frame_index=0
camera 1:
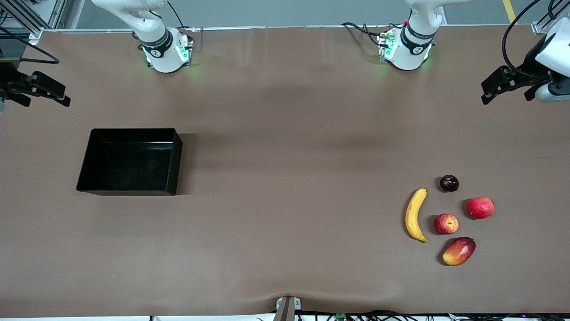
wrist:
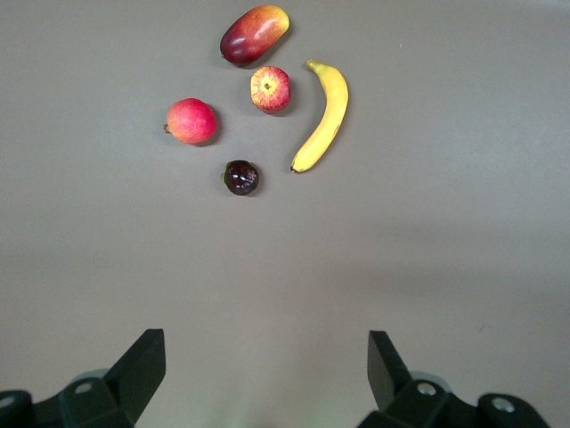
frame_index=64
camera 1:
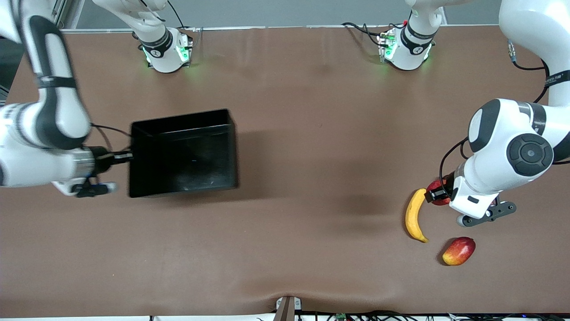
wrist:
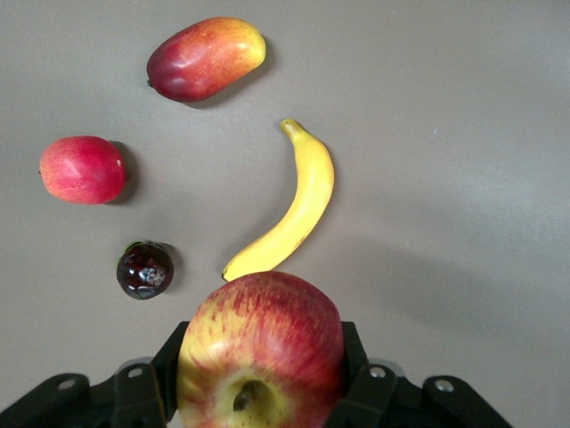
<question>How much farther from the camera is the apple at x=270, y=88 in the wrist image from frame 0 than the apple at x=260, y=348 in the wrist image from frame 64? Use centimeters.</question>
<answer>42 cm</answer>
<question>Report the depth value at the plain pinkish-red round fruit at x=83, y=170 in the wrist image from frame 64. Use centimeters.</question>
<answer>34 cm</answer>
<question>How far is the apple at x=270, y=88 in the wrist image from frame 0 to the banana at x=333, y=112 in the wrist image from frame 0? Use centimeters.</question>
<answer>11 cm</answer>
